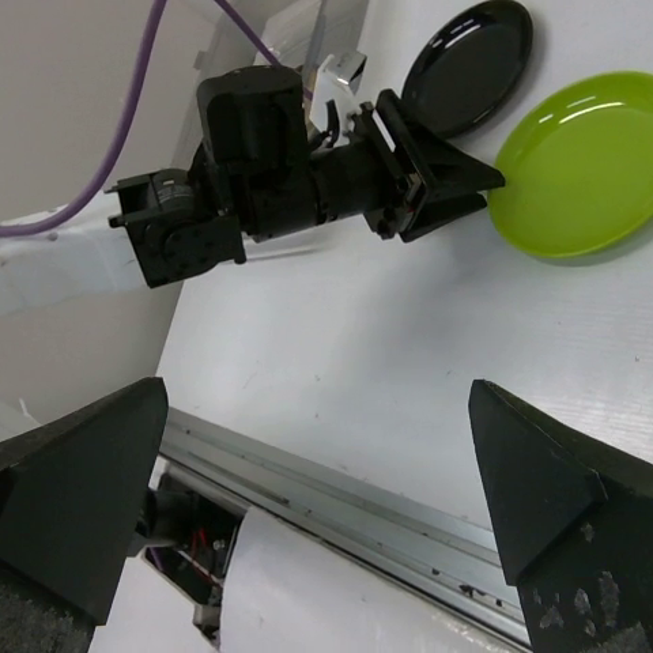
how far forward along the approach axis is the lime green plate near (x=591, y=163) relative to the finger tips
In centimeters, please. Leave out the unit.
27.4
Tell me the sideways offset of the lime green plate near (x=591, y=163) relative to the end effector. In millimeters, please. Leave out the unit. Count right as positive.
+199
